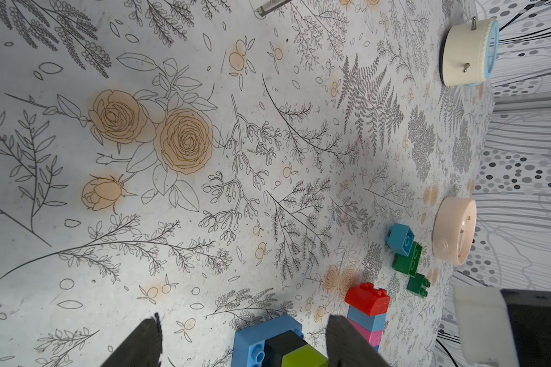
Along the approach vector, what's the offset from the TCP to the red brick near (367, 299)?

14.6 cm ahead.

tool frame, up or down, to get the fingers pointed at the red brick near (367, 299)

It's down.

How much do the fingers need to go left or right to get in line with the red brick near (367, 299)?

Should be 15.1 cm right.

